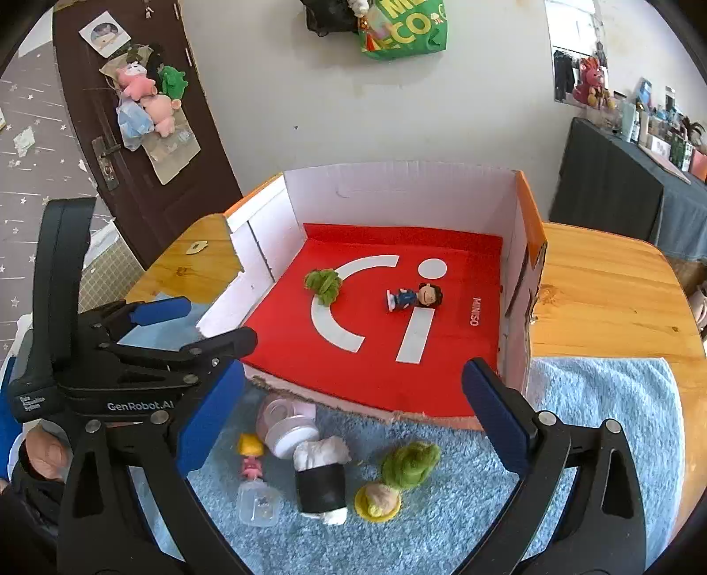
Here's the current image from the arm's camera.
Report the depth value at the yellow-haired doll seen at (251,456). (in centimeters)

17.4 cm

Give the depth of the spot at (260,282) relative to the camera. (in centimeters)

31.5 cm

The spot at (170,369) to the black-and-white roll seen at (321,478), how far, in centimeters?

11.7 cm

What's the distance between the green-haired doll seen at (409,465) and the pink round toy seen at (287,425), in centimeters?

8.6 cm

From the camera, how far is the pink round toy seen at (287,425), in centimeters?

16.6 cm

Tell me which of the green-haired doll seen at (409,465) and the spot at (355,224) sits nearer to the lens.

The green-haired doll seen at (409,465)

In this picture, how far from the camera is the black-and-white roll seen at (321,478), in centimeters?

14.6 cm

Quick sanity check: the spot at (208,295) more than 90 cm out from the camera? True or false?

False

